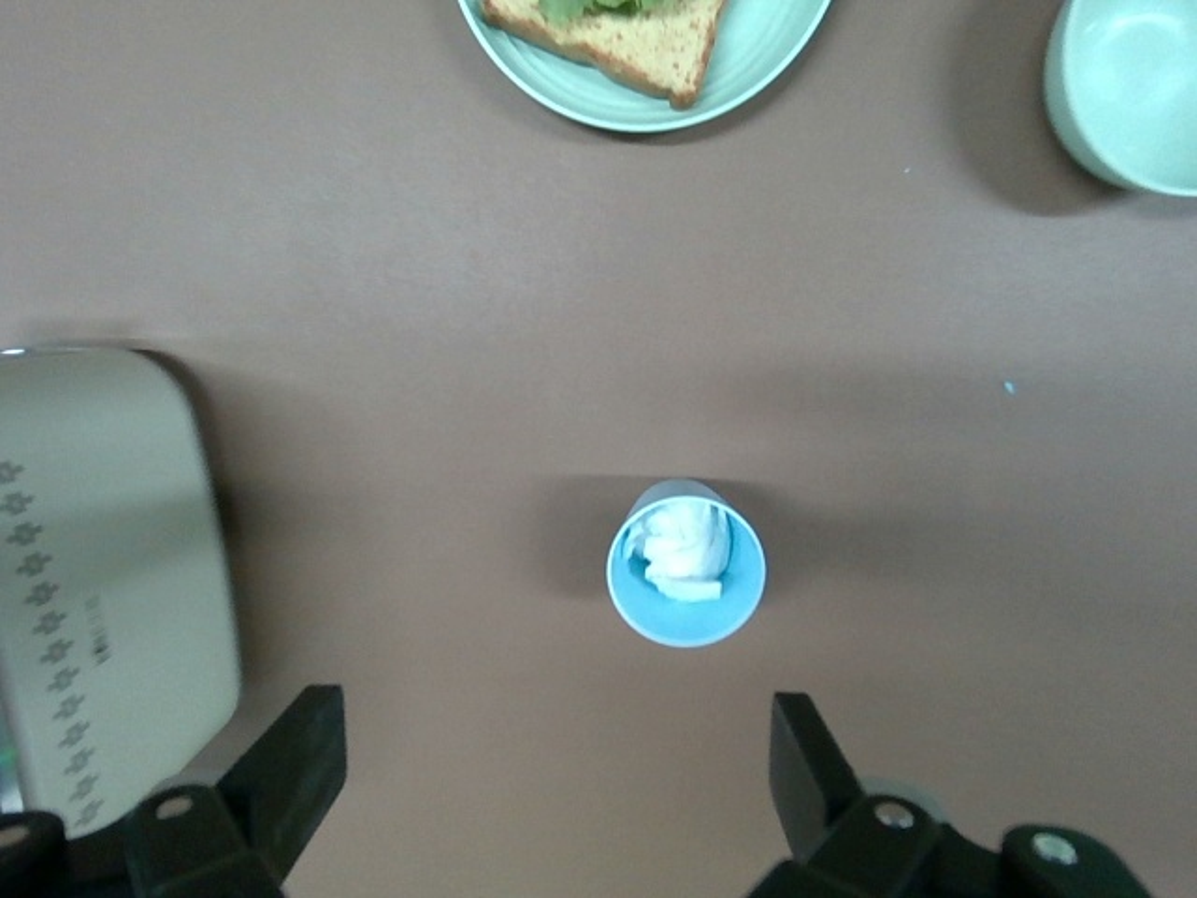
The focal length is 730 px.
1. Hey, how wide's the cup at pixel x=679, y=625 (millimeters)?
83
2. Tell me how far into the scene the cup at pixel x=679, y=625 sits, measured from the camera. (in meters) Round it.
0.38
